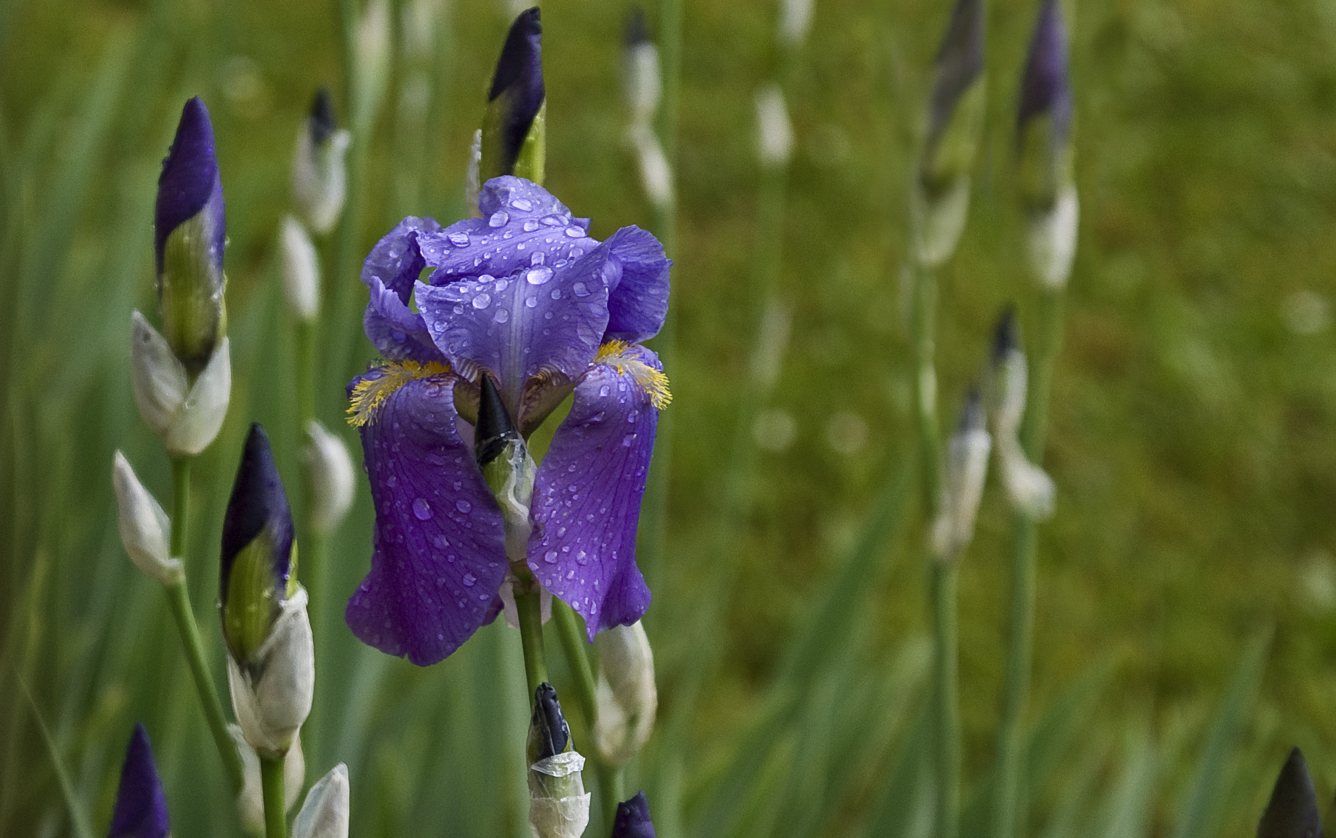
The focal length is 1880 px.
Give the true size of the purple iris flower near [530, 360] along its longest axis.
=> approximately 9.7 cm
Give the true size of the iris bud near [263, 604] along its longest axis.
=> approximately 7.0 cm
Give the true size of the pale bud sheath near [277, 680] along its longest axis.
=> approximately 3.6 cm
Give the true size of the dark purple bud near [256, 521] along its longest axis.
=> approximately 4.5 cm
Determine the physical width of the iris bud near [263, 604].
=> approximately 1.8 cm
